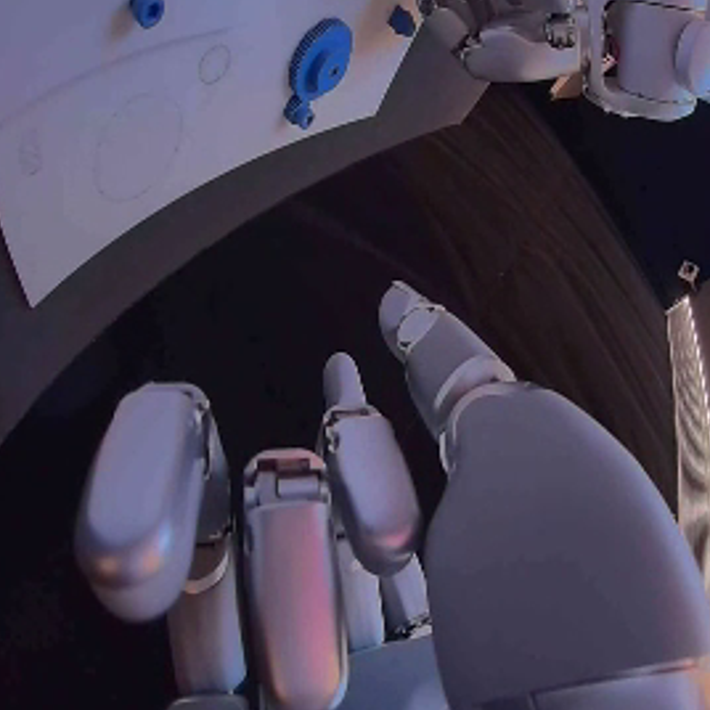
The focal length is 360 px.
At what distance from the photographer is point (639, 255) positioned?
215.1 centimetres

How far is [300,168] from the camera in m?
0.410

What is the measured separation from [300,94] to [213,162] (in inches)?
3.22

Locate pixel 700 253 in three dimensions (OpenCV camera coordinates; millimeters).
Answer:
(2603, -788, 1905)

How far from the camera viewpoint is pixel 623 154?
2.072 metres

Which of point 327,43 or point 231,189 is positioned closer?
point 327,43

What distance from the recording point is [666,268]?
2063mm

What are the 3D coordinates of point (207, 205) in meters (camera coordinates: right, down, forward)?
(-0.140, -0.114, 0.324)

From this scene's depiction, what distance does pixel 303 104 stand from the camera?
0.960 ft

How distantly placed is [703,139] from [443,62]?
288.1cm

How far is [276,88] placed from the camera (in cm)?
26.8

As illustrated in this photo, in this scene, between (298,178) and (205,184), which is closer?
(205,184)

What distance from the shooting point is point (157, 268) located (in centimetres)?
30.8

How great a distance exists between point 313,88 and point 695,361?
246.2 centimetres

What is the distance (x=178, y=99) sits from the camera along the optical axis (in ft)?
0.661

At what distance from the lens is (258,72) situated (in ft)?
0.786

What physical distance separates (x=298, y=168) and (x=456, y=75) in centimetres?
32.0

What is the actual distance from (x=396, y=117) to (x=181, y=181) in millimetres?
350

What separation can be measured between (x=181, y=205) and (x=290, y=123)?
4.36 inches

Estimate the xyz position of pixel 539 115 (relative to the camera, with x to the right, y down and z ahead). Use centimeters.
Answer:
(130.8, -154.3, 232.6)
